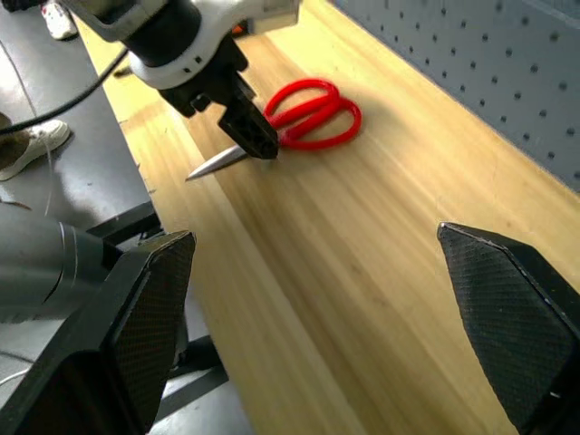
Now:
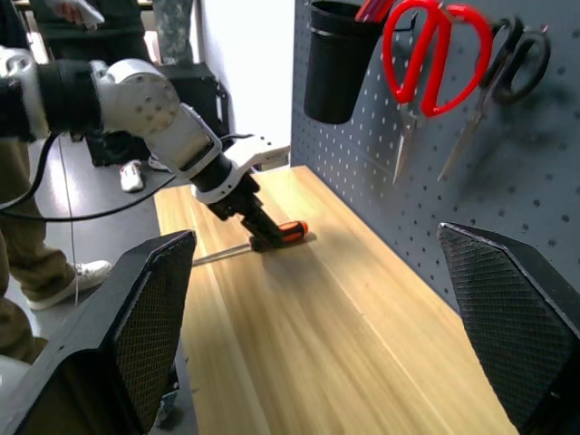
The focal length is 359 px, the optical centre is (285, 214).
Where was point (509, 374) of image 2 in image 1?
on the gripper
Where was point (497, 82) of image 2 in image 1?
out of view
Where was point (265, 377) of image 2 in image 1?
[218, 171]
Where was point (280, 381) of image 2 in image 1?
[235, 173]
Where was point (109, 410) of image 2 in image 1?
on the gripper
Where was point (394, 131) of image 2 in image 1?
out of view
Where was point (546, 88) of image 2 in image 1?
out of view
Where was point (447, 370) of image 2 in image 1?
[413, 142]
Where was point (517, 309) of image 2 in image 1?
on the gripper
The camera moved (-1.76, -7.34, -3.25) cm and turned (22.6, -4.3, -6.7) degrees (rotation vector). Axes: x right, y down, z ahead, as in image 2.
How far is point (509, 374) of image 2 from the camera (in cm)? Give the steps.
Same point in image 1: it moves with the camera, so can't triangulate
Depth by eye ≈ 7.3 cm
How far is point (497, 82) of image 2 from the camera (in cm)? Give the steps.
Same point in image 1: out of view, so can't triangulate
Depth by eye ≈ 27.7 cm
